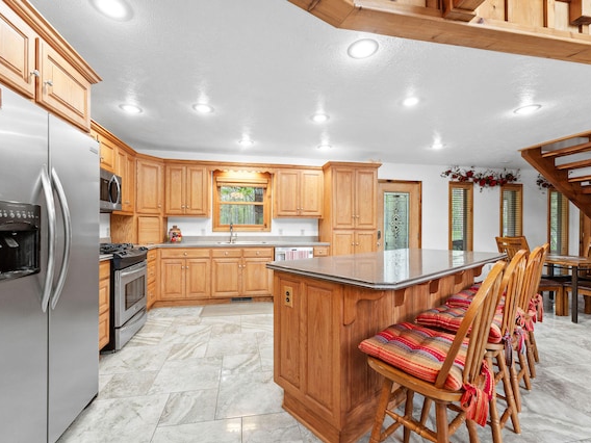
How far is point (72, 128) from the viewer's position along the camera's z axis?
1485 mm

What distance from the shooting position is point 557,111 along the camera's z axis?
121 inches

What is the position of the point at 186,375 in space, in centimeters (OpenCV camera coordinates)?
(-87, 123, 209)

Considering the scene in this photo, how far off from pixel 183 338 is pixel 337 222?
114 inches

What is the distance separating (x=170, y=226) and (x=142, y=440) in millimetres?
3595

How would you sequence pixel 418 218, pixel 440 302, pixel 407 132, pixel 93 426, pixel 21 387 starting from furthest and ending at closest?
pixel 418 218 → pixel 407 132 → pixel 440 302 → pixel 93 426 → pixel 21 387

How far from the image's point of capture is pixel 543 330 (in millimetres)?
3121

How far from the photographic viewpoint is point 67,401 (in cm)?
142

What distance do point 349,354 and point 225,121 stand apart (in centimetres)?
293

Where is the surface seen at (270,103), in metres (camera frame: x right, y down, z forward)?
(-0.28, -1.25, 2.83)

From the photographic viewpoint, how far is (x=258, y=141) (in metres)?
4.13

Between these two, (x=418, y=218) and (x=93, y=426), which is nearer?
(x=93, y=426)

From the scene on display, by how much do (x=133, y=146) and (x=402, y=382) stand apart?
4819 mm

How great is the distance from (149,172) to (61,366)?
3222 mm

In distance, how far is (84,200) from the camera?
1.58 m

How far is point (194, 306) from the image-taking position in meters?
4.04

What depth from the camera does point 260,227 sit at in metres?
4.91

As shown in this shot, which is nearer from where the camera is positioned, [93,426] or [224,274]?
[93,426]

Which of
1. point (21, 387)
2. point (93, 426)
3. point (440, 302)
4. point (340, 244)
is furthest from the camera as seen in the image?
point (340, 244)

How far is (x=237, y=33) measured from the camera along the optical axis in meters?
1.78

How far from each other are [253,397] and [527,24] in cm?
248

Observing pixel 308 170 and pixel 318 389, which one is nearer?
pixel 318 389

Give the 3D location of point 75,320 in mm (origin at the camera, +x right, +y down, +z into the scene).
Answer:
(-1269, 572, 1494)
